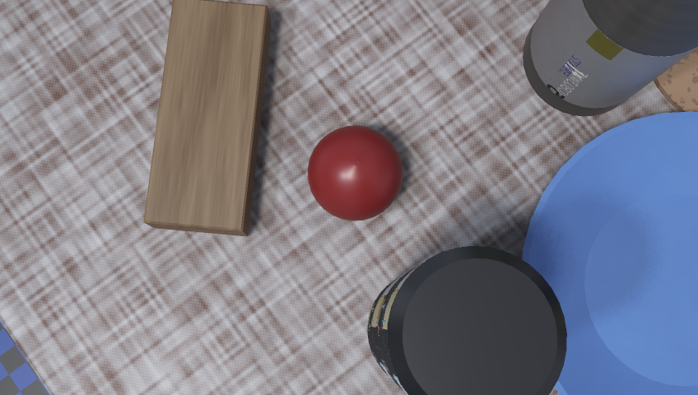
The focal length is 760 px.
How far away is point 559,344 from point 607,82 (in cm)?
14.3

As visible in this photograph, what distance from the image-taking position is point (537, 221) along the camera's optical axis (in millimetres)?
336

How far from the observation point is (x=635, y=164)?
352mm

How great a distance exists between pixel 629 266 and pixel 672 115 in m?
0.07

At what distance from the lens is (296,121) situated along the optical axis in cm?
36.5

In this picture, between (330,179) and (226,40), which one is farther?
(226,40)

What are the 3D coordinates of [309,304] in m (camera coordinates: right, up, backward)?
(-0.018, -0.050, -0.351)

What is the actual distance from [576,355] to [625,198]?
0.08 meters

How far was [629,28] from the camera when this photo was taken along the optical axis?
0.888ft

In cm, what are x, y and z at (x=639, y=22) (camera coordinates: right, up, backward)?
(10.3, 6.2, -26.7)

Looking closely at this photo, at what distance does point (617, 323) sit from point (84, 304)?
246mm

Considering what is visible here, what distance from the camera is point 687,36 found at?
0.27 metres

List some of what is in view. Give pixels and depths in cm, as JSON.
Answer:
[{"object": "ball", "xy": [355, 173], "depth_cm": 31.8}]

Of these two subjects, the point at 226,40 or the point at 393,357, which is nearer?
the point at 393,357

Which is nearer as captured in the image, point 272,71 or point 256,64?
point 256,64

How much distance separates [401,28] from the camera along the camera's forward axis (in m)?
0.37

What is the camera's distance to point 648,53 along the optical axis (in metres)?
0.28

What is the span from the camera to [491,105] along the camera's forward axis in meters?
0.37
